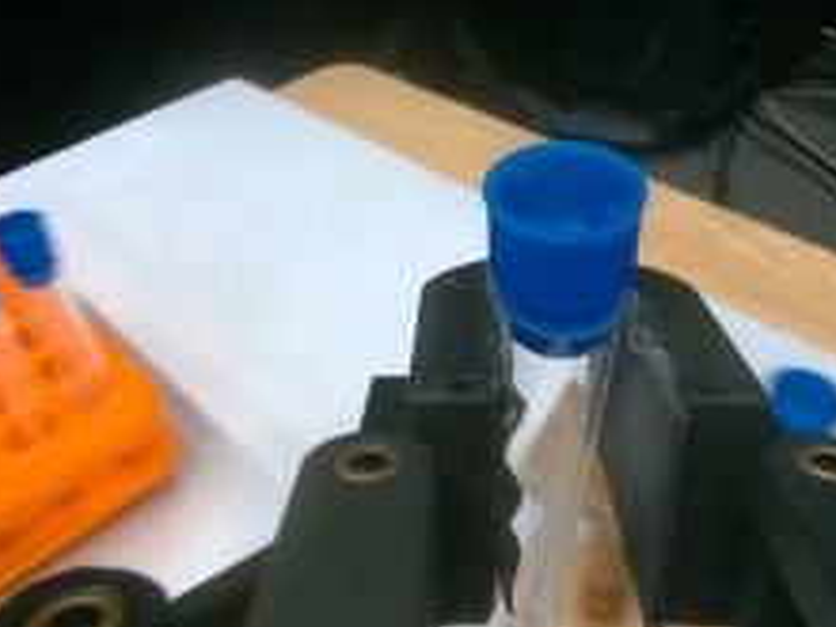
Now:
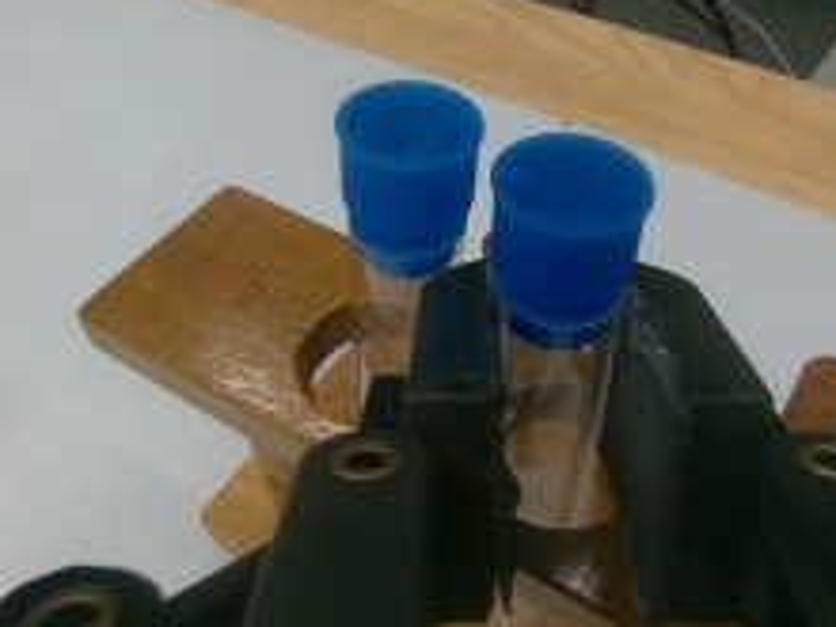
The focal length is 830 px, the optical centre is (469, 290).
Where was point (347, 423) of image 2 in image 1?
hidden
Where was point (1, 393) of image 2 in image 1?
hidden
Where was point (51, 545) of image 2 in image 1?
hidden
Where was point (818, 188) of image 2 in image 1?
out of view
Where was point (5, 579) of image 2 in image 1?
out of view
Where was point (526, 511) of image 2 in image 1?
moved
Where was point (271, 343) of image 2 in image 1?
hidden
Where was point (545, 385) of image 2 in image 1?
moved
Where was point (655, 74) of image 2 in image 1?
out of view
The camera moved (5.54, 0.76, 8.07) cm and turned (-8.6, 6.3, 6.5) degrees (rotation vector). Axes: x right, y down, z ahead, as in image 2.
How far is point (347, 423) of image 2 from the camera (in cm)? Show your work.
Match in image 1: hidden, so can't triangulate
Depth ≈ 10.3 cm
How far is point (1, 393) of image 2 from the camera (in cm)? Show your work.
Match in image 1: hidden, so can't triangulate
Depth ≈ 22.2 cm
